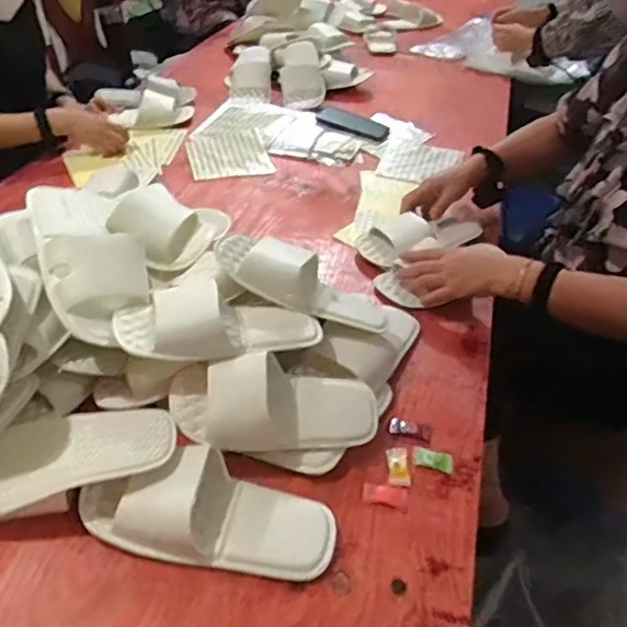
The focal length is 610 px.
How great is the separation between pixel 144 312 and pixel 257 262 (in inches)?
5.51

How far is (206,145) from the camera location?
3.869 ft

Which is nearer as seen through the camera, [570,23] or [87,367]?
[87,367]

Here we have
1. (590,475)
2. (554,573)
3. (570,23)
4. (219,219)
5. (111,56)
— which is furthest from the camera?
(111,56)

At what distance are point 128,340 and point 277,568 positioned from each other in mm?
273

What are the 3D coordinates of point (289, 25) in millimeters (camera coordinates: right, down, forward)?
(-57, -685, 1415)

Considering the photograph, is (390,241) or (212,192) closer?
(390,241)

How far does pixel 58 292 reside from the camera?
0.660 m

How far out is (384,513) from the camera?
2.087ft

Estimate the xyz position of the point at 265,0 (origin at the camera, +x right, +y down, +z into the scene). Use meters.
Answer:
(-0.120, -0.785, 1.487)

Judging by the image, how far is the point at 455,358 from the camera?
0.799m

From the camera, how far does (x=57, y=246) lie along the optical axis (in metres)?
0.689

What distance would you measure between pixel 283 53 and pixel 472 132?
18.49 inches

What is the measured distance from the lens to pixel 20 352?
0.652 metres

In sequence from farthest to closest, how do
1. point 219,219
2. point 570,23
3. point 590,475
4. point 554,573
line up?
point 570,23, point 590,475, point 554,573, point 219,219

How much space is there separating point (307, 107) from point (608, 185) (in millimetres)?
687

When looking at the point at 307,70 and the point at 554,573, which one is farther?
the point at 307,70

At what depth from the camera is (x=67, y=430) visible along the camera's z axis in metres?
0.618

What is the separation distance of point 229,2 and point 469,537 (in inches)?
69.07

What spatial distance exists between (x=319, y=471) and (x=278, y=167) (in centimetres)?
66.0

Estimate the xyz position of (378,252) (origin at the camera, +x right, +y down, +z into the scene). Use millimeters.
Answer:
(101, -95, 943)

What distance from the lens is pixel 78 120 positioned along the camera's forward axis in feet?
3.559

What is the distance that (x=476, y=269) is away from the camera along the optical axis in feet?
2.748
